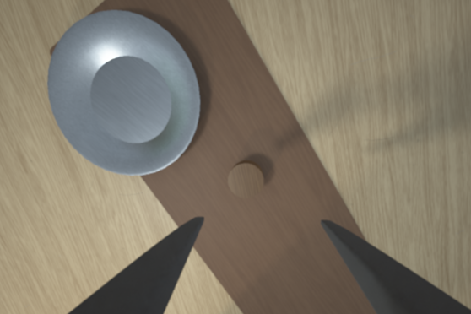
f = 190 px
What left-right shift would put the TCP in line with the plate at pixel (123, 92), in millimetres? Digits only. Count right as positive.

-158

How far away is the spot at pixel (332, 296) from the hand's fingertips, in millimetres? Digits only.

221

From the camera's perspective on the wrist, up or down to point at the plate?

up

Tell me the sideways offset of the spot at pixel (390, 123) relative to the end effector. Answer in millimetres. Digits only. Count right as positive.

+153

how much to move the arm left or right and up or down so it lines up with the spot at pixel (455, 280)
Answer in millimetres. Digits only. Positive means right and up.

(+268, -135)

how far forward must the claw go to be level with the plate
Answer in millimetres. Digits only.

106

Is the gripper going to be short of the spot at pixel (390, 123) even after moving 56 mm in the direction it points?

Yes.

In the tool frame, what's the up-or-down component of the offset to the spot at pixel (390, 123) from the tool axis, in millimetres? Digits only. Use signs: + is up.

+71

